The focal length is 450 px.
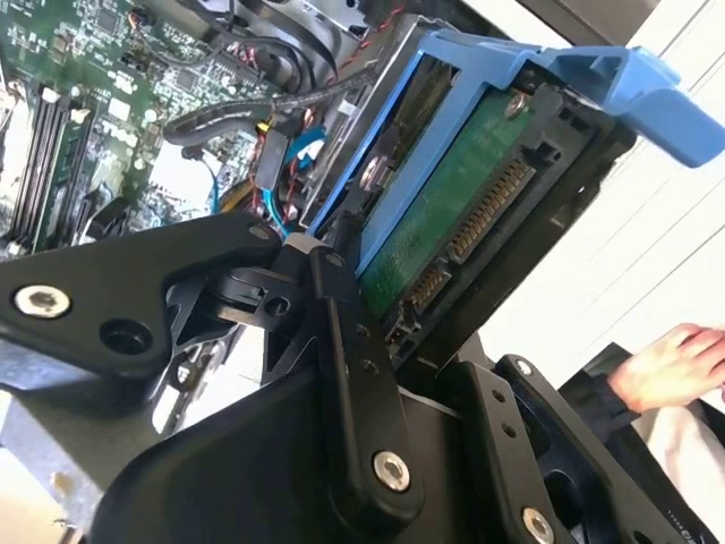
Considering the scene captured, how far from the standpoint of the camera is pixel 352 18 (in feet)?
0.762

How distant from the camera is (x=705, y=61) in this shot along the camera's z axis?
0.326 m

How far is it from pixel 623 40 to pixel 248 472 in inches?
7.91

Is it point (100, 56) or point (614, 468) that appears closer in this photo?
point (614, 468)

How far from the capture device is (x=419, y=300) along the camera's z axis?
108 millimetres

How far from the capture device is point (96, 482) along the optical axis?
5.8cm

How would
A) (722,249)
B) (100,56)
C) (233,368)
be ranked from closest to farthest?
(233,368)
(100,56)
(722,249)

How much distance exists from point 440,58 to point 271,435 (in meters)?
0.134

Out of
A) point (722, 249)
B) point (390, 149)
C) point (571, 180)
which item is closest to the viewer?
point (571, 180)

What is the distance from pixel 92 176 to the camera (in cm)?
35.8

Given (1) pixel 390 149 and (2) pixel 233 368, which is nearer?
(1) pixel 390 149

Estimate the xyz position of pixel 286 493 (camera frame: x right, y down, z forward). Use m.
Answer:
(-0.011, 0.031, 0.063)

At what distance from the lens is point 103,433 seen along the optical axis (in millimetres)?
64

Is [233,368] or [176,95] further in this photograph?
[176,95]

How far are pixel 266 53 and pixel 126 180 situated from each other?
6.06 inches

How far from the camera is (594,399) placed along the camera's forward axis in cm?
64.9

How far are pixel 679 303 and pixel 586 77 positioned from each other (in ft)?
2.052

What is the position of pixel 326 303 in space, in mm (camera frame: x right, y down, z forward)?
(-7, 7, 96)

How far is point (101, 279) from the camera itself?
73 millimetres

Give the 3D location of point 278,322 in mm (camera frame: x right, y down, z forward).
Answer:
(-20, 13, 109)

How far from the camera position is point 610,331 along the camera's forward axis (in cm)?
46.1

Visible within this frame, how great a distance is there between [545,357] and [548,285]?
94mm

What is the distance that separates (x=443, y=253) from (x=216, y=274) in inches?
2.01
